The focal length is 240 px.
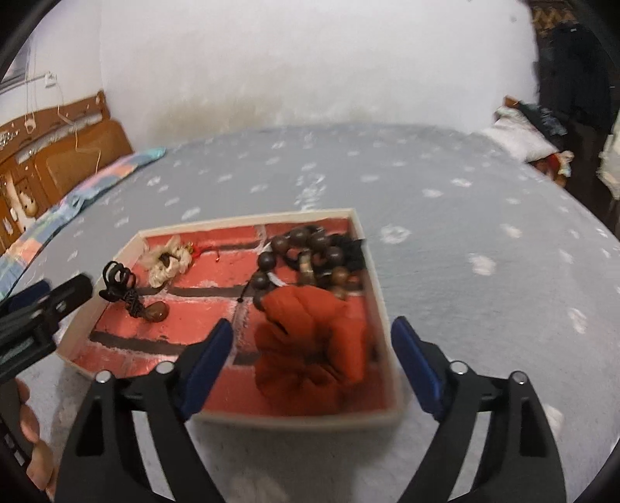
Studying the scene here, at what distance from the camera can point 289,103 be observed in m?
1.114

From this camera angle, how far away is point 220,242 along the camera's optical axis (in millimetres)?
314

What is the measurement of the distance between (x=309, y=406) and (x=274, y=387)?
2.6cm

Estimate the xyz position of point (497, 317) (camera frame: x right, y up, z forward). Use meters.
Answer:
(0.180, -0.061, 0.172)

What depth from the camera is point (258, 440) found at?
12.0 cm

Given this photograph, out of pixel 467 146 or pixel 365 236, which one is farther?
pixel 467 146

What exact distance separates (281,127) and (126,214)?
971 millimetres

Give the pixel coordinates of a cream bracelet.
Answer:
(167,263)

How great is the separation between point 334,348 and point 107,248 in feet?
1.542

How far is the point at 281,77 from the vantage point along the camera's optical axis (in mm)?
1018

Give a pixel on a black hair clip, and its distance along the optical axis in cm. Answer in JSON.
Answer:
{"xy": [116, 278], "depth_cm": 22.7}

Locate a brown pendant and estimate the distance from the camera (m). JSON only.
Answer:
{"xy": [155, 310], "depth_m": 0.209}

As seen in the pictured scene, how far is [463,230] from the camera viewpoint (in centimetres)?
29.3

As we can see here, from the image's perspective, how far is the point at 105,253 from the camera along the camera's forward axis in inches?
12.97

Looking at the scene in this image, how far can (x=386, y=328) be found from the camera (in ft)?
0.497

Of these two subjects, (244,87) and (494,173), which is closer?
(494,173)

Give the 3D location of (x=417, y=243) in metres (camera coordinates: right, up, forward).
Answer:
(0.132, 0.013, 0.275)

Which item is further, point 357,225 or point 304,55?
point 304,55

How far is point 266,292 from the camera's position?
0.214 m

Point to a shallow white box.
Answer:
(381,295)

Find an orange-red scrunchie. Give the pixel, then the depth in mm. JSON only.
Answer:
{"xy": [314, 339], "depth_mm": 147}

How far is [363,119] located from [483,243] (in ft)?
3.844
